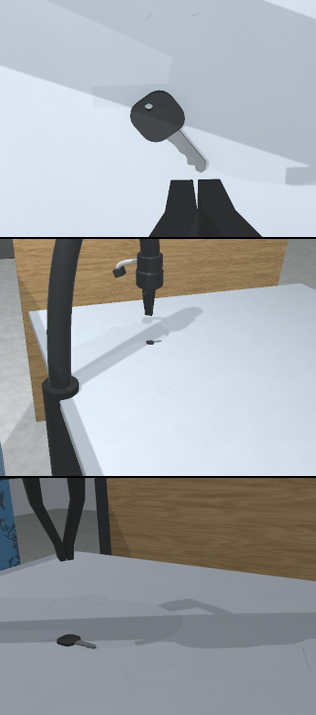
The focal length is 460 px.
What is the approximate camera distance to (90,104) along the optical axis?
0.22 meters

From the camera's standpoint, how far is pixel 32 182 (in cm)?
24.1

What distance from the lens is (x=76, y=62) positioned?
0.704ft

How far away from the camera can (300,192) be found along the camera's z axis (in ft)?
0.82

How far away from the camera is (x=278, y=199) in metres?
0.25

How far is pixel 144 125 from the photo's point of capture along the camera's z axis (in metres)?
0.23

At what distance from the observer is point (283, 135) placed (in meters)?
0.24

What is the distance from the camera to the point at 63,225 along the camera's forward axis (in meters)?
0.25

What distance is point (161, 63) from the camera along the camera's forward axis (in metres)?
0.22

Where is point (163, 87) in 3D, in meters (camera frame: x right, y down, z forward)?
(0.003, -0.015, 0.222)

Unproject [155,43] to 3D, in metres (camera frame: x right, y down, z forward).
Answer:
(-0.001, -0.034, 0.212)
